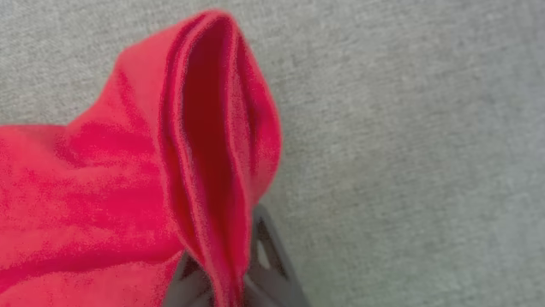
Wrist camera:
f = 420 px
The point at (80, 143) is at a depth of 12.1 centimeters.
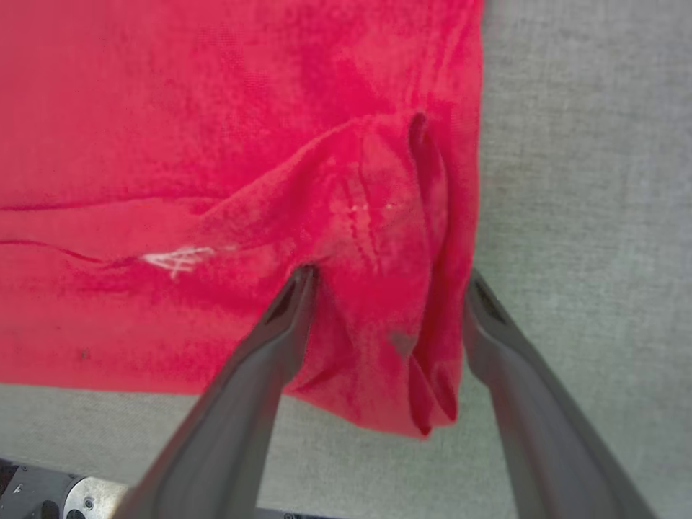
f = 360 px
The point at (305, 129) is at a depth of 10.2 centimeters.
